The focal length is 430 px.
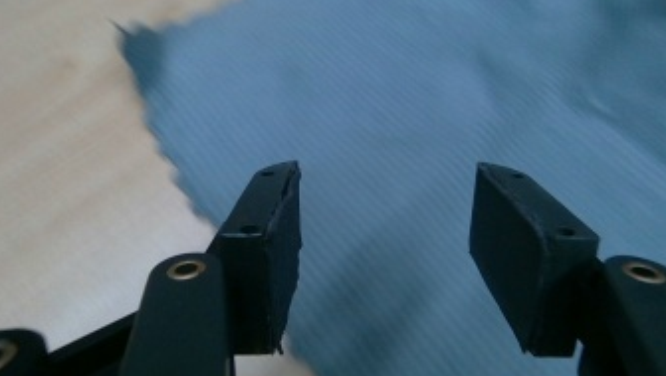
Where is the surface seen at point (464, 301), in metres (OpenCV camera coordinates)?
(0.038, 0.033, 0.124)

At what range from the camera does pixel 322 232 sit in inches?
5.33

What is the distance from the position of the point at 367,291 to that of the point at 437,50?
10.0 centimetres

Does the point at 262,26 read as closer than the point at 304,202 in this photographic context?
No

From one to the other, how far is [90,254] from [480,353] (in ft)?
0.39

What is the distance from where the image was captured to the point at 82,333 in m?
0.12

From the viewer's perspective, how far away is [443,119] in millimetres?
153

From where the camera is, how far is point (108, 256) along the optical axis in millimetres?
134

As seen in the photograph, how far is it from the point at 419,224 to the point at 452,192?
0.02 meters

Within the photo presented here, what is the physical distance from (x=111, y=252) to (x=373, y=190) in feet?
0.28

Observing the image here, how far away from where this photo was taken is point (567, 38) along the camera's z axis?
0.17 metres

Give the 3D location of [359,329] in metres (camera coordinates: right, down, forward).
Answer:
(0.008, 0.040, 0.122)

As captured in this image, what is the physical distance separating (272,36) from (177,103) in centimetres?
4.7

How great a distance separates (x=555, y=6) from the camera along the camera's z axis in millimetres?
178

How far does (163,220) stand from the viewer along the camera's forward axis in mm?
139

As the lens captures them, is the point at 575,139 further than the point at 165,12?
No

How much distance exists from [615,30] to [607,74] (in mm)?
26

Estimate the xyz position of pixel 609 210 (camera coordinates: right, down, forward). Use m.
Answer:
(0.089, 0.007, 0.135)

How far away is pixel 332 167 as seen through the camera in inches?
5.74

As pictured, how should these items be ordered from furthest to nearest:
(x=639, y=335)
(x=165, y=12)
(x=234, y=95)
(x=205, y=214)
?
(x=165, y=12), (x=234, y=95), (x=205, y=214), (x=639, y=335)

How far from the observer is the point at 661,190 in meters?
0.14

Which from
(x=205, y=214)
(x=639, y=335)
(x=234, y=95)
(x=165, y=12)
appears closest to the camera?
(x=639, y=335)

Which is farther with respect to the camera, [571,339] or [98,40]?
[98,40]
